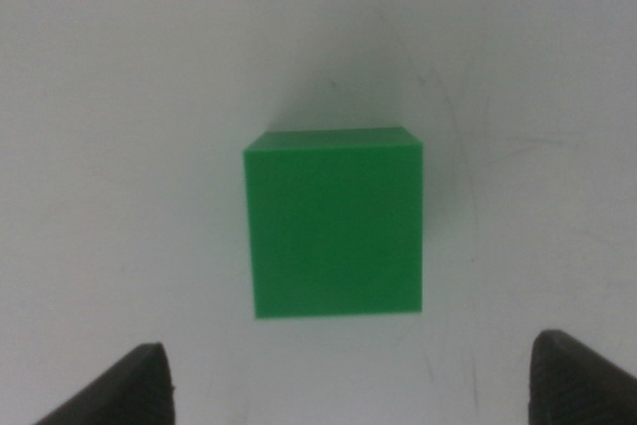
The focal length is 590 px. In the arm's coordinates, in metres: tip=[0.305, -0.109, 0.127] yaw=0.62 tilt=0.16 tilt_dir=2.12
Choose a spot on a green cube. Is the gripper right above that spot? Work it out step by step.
Green cube: at (334, 180)
Spot straight below the gripper: (352, 301)
Offset right in the picture ≈ -0.003 m
Offset up in the picture ≈ 0.034 m
Picture right, in the arm's axes = (cos(yaw), sin(yaw)) = (cos(0.62), sin(0.62)) = (0.814, 0.581)
Picture up, in the arm's axes = (-sin(yaw), cos(yaw)) = (-0.581, 0.814)
Move = offset right * picture right + offset up * picture up = -0.003 * (0.814, 0.581) + 0.034 * (-0.581, 0.814) = (-0.022, 0.026) m
New position = tip + move = (0.305, -0.109) + (-0.022, 0.026) = (0.283, -0.083) m
Distance to move = sqrt((-0.022)^2 + 0.026^2) = 0.034 m
Lined up (within 0.02 m)? 0.034 >= 0.02, so no
